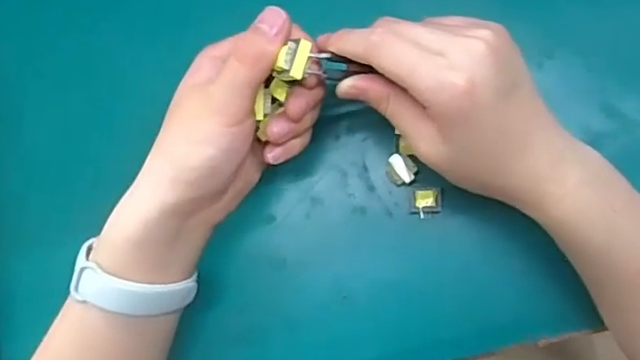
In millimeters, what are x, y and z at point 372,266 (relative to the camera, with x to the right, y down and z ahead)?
(34, 55, 386)

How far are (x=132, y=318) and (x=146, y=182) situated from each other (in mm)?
77

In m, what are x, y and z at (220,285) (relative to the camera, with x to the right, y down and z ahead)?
(-0.062, 0.065, 0.385)

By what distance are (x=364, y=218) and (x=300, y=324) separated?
77 mm

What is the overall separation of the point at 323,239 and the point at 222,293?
0.072 metres

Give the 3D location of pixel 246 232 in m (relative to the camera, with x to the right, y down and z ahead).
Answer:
(-0.046, 0.032, 0.383)

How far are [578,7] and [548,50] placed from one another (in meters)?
0.037

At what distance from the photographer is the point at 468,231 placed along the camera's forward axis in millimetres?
375

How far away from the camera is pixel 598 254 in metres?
0.315

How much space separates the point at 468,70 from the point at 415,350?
20.0 centimetres

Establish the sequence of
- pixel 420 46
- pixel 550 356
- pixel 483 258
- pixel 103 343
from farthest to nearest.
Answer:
pixel 550 356 → pixel 483 258 → pixel 103 343 → pixel 420 46

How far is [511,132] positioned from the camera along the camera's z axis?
27.9 cm

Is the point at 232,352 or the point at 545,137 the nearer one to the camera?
the point at 545,137

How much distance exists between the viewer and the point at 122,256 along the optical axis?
1.045ft

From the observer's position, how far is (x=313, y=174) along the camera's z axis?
1.259 feet

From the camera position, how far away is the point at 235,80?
0.293 m

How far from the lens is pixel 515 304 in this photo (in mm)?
370

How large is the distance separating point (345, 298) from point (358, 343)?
0.031 m

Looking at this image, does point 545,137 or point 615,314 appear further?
point 615,314

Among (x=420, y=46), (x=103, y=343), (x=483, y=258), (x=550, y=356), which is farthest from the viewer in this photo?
(x=550, y=356)

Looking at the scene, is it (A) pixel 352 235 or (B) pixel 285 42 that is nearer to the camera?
(B) pixel 285 42

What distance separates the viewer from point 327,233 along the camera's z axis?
1.255ft

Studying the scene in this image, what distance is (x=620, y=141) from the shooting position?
14.88 inches
